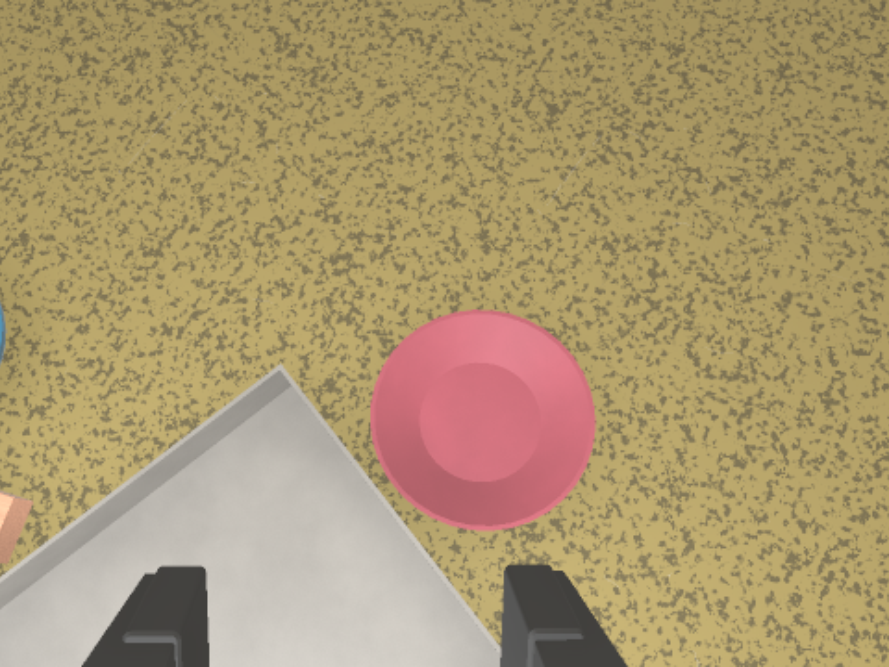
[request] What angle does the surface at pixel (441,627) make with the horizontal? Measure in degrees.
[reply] 0 degrees
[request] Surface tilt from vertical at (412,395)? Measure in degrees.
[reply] 60 degrees
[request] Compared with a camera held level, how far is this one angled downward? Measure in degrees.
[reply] 73 degrees
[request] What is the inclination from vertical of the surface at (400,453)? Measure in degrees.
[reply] 56 degrees
